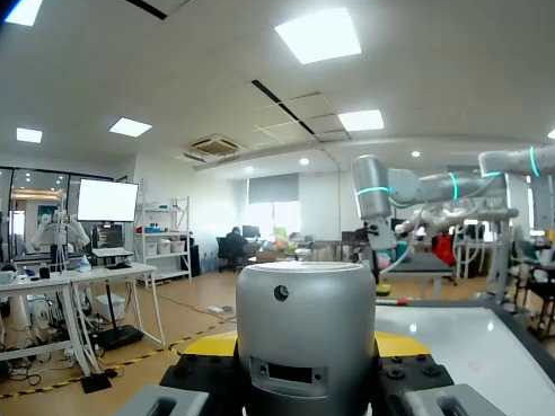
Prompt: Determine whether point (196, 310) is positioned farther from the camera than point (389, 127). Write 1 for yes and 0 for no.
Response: 0

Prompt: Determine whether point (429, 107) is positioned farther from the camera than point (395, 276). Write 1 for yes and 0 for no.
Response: 1

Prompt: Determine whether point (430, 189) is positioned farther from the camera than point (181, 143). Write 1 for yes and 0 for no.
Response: 0

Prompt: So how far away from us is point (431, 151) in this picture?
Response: 371 centimeters

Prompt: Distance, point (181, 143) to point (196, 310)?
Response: 292 centimeters

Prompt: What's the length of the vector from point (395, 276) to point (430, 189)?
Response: 100 centimeters

